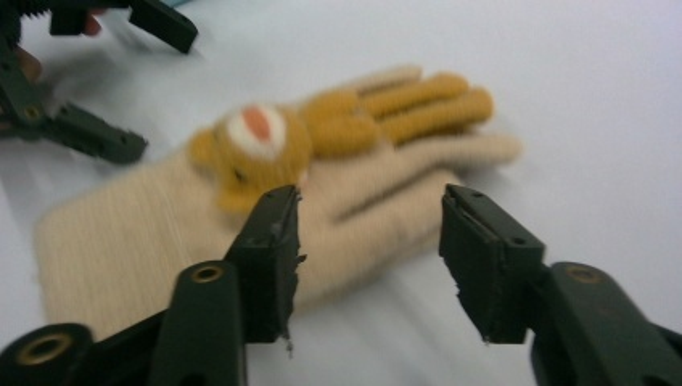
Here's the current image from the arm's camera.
If I'm looking through this camera, how far away is the beige glove at [200, 234] in meters? -> 0.153 metres.
Determine whether pixel [552, 274] or pixel [340, 53] is closer to the camera. -> Pixel [552, 274].
Out of pixel [427, 357] and pixel [245, 68], which is closer in? -> Pixel [427, 357].
What depth would a depth sensor at the camera report for pixel [459, 55] in meters? -> 0.223 metres.
i need the depth for pixel [92, 261]
Use meters. -> 0.153 metres.
Could you estimate how far pixel [143, 242] is from the camera in meters? -> 0.157 metres.
